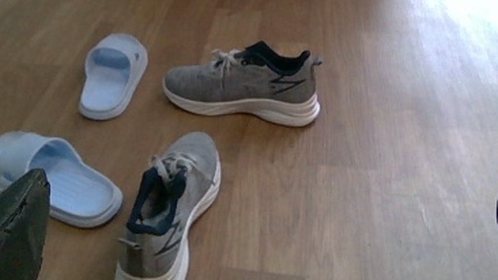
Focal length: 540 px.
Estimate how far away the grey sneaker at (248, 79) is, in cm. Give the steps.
True size ≈ 24.3 cm
Edges: (170, 70), (315, 88)
Size in the image = √((315 − 170)² + (88 − 70)²) = 146 px
Distance from the camera = focal length × true size ÷ size in the image = 540 × 24.3 ÷ 146 = 89.9 cm
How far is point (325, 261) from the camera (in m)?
0.674
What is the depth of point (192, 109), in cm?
89.4
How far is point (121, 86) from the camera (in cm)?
92.3
